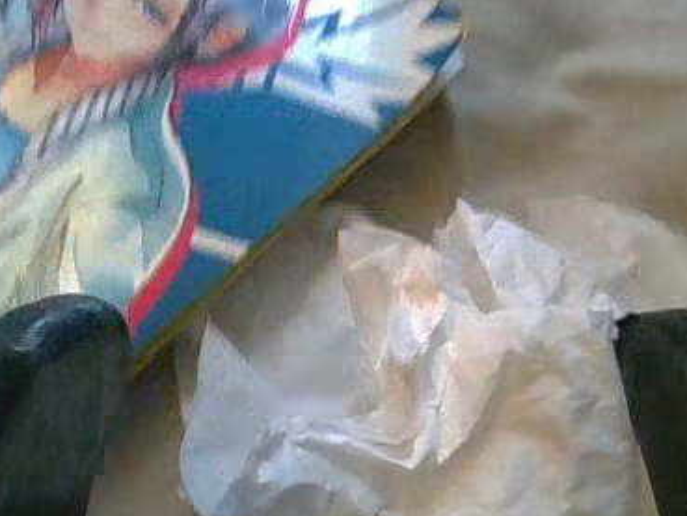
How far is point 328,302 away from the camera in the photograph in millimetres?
131

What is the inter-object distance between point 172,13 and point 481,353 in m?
0.095

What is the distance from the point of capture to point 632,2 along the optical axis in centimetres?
17.7

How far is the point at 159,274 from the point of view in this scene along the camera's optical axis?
0.130 meters

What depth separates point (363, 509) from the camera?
8.9cm

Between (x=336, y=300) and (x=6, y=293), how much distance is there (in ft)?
0.185

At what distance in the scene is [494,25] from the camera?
0.171m

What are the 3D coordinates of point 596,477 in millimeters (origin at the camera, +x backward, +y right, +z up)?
(-94, 32, -28)

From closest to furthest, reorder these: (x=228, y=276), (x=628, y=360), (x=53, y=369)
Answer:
(x=53, y=369) < (x=628, y=360) < (x=228, y=276)

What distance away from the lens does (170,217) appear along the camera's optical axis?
0.440ft

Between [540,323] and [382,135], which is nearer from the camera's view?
[540,323]

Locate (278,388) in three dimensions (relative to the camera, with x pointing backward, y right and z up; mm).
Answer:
(-110, -10, -19)

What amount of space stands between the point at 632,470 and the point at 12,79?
0.411 feet

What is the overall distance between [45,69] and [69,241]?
3.5 centimetres

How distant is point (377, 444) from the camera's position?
0.091 m

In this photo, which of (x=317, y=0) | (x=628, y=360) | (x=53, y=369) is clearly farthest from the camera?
(x=317, y=0)

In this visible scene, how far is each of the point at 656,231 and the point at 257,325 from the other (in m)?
0.080

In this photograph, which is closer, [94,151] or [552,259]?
[552,259]

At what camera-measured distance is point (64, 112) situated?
14.1 centimetres

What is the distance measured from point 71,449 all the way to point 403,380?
4.1cm

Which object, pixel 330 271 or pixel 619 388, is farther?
pixel 330 271

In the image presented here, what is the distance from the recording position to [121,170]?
137 millimetres

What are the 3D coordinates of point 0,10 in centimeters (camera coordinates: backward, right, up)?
(-14.7, -6.5, 4.7)
